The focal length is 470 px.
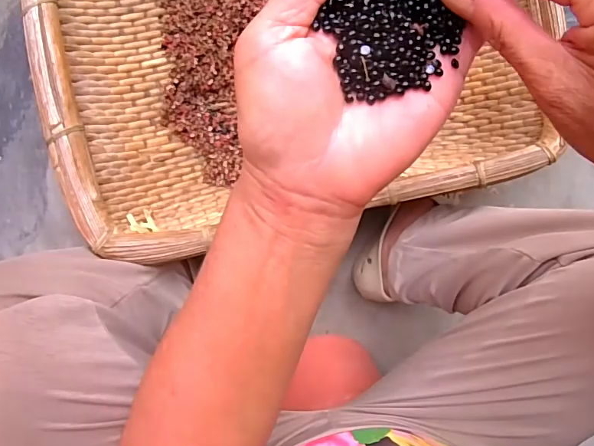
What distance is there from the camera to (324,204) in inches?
7.32

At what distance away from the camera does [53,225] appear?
58.7cm

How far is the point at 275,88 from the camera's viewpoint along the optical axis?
16.2cm

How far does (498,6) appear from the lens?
144 millimetres

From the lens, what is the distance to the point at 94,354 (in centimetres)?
24.9

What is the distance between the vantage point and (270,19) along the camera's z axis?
0.161m
